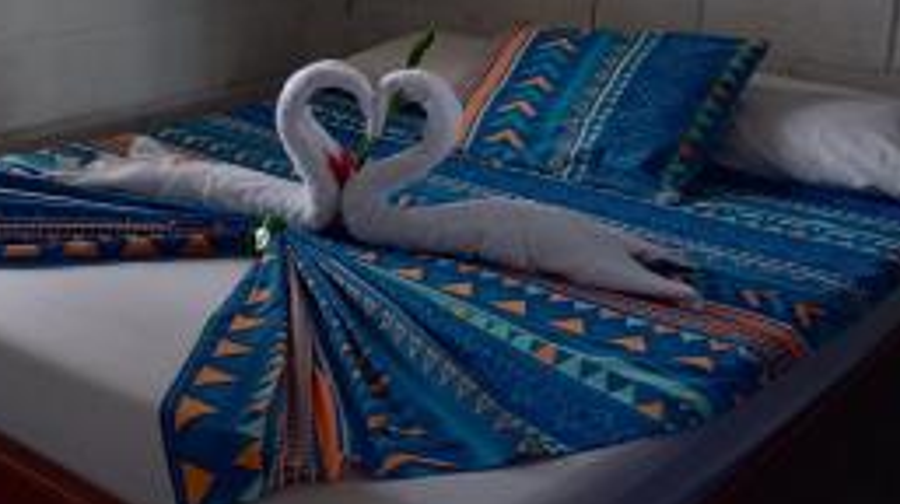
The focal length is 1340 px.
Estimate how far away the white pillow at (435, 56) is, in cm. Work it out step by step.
Endpoints: (352, 54), (481, 84)
Physical size ~ 28.1 cm
Size in pixels = sqrt((481 - 352)**2 + (84 - 54)**2) = 132 px
Depth = focal length * physical size / size in pixels = 1340 * 28.1 / 132 = 285.3 cm
